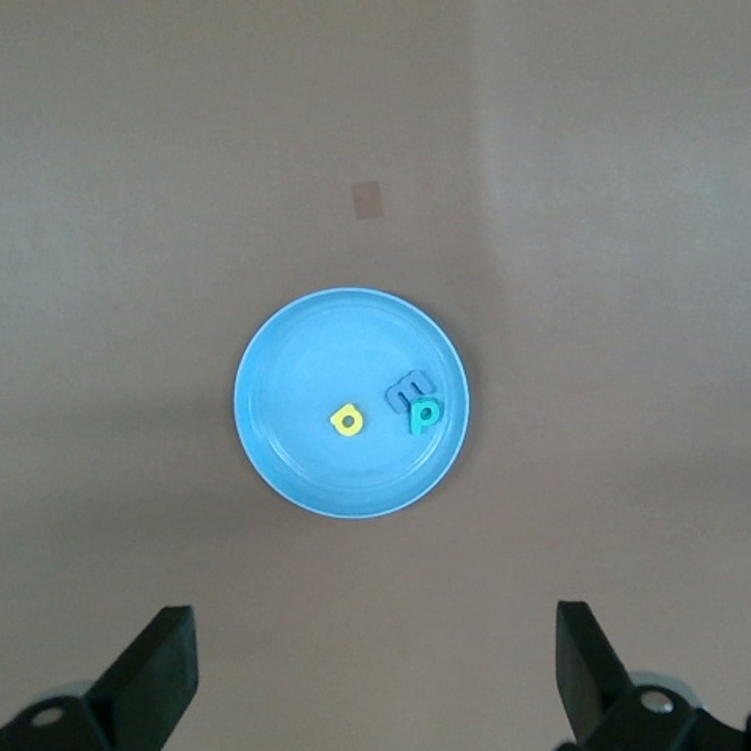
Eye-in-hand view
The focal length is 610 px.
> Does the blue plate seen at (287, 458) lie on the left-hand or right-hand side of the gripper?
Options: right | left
left
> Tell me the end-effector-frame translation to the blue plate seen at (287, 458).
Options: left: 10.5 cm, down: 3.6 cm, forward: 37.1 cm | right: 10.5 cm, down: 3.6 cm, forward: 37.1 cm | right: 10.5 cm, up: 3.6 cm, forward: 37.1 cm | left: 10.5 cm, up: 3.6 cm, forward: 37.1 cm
left: 10.5 cm, down: 3.6 cm, forward: 37.1 cm
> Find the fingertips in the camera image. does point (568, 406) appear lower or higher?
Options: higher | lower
higher
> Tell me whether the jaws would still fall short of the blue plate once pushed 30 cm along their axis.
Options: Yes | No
Yes
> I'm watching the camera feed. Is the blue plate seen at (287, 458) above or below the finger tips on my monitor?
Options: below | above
above
